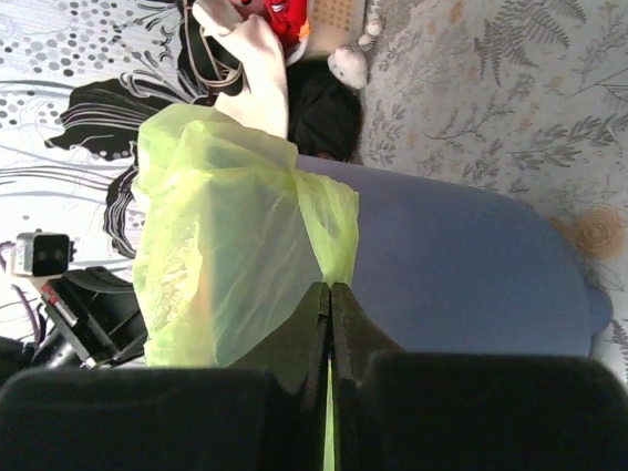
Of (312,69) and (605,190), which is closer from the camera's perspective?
(605,190)

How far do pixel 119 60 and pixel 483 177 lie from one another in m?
0.746

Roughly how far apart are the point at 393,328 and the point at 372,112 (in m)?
0.497

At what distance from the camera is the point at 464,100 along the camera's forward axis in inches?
17.50

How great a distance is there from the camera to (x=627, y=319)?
0.924ft

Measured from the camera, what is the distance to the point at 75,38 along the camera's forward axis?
810mm

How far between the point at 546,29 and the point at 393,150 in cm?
24.8

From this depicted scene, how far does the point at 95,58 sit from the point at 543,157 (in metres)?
0.816

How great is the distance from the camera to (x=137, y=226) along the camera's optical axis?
33.53 inches

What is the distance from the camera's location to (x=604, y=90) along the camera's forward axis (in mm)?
303

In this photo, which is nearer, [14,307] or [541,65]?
[541,65]

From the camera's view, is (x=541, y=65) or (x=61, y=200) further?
(x=61, y=200)

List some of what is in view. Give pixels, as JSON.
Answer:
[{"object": "blue-grey bin", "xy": [460, 263]}]

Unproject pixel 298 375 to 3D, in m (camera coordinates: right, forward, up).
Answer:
(-0.003, 0.072, -0.023)

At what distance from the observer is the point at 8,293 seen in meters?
0.762

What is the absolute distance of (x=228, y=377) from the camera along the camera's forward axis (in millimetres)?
34

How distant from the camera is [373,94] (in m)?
0.634

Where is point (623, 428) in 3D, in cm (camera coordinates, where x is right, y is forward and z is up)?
(2.2, 3.0, -1.4)
